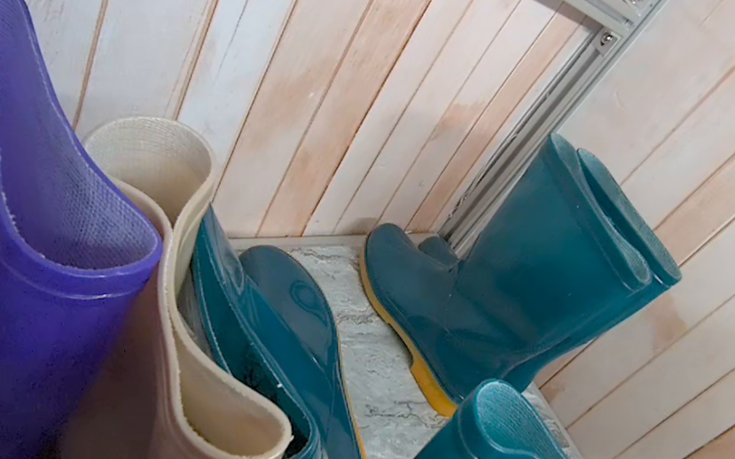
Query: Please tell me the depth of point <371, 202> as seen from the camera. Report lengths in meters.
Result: around 0.768 m
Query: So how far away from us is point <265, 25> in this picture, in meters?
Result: around 0.522 m
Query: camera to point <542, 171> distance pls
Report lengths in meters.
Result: around 0.554 m
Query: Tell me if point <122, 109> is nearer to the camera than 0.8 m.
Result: yes
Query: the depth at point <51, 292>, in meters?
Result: around 0.214 m
